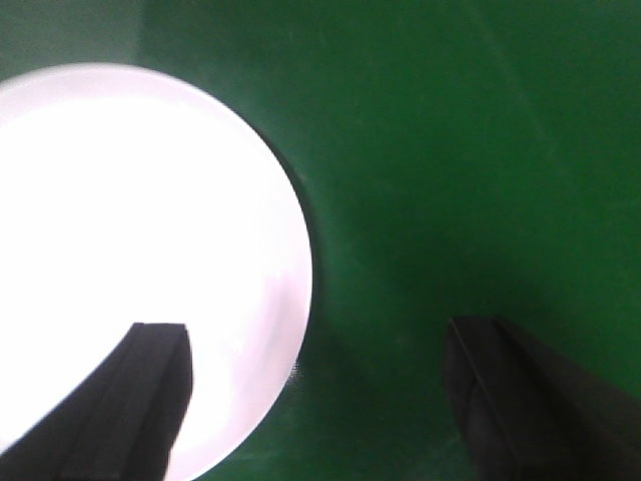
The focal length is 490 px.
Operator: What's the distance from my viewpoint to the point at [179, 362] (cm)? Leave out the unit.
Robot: 10.1
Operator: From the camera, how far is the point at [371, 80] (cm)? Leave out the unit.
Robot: 23.9
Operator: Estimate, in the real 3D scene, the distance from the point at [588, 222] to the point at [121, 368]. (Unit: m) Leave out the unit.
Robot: 0.216
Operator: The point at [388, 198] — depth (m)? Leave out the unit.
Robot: 0.233
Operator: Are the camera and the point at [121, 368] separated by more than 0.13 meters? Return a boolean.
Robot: False
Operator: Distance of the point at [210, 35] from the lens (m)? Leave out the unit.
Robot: 0.239
